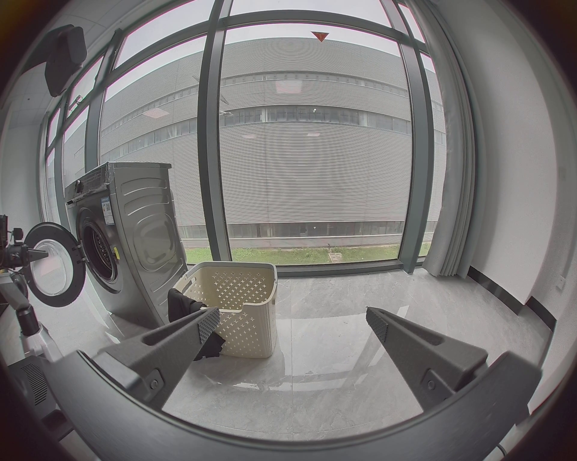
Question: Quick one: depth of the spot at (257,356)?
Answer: 20.9 inches

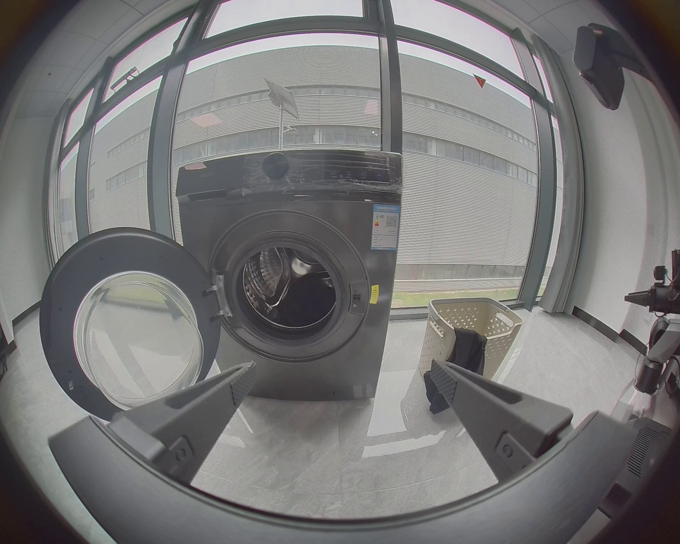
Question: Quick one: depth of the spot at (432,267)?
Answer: 46.2 inches

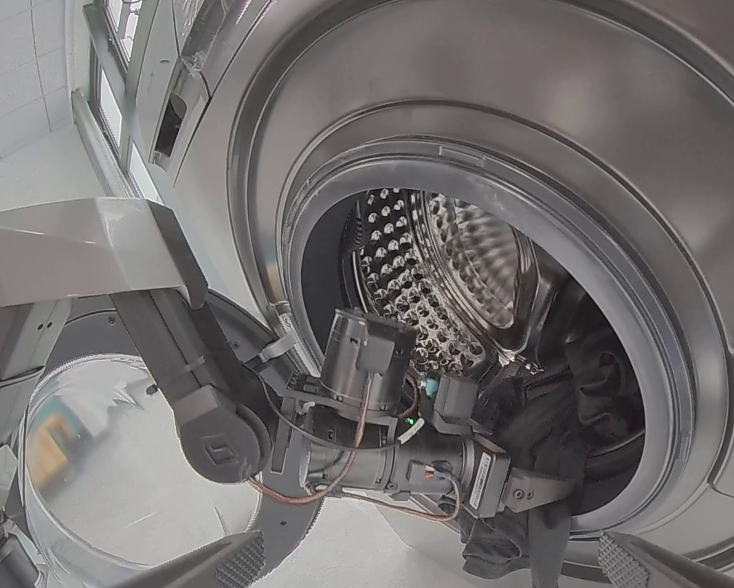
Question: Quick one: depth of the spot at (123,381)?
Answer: 12.6 inches

